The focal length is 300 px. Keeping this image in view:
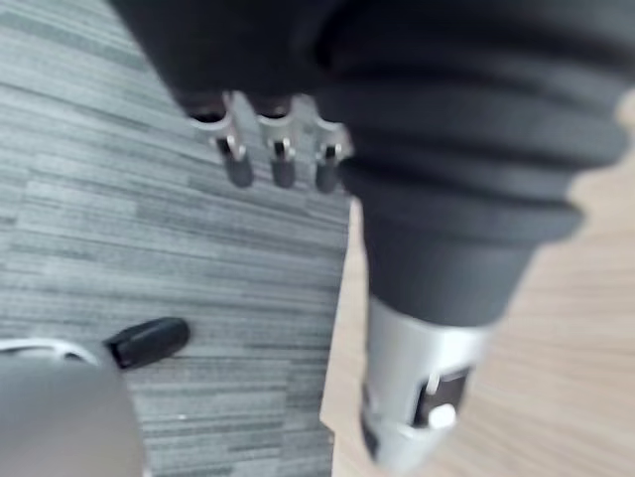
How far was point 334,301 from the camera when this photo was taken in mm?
663

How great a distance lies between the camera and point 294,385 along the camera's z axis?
0.599 metres

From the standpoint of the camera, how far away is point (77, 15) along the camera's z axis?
20.74 inches

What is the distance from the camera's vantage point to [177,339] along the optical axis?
0.506 meters

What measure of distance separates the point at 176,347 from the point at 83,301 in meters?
0.158

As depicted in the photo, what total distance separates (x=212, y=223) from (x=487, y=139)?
586 mm

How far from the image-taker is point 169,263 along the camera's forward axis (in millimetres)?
534

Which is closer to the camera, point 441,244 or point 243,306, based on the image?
point 441,244

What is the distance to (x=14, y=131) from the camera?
46.8cm

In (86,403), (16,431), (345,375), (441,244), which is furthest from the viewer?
(345,375)

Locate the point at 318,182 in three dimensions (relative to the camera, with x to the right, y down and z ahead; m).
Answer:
(-0.003, -0.035, 0.163)

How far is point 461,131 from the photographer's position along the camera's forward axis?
1.57 inches

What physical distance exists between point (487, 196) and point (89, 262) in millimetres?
602

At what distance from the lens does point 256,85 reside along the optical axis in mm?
65

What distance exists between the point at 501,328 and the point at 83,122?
2.297ft

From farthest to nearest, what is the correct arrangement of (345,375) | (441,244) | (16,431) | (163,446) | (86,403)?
(345,375) → (163,446) → (86,403) → (16,431) → (441,244)

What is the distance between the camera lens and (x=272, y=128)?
0.127 metres

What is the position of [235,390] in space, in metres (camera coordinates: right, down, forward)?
(-0.164, 0.265, 0.553)

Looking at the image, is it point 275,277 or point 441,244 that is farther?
point 275,277

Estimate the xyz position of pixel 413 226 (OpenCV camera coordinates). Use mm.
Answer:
(14, -3, 48)

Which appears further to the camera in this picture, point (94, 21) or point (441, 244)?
point (94, 21)

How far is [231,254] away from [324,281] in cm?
20.6

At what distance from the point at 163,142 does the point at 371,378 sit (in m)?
0.622
